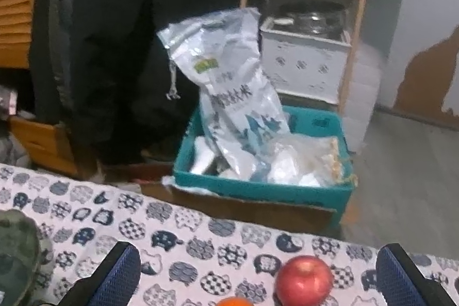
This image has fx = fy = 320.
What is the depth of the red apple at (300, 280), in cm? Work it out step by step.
Real span ≈ 6.9 cm
Opposite edges: (275, 280), (333, 282)
Apparent span = √((333 - 275)² + (282 - 280)²) = 58 px
Distance = focal length × real span / apparent span = 320 × 6.9 / 58 = 38.1 cm
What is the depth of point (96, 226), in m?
0.418
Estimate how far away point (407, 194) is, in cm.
112.1
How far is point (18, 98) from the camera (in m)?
0.932
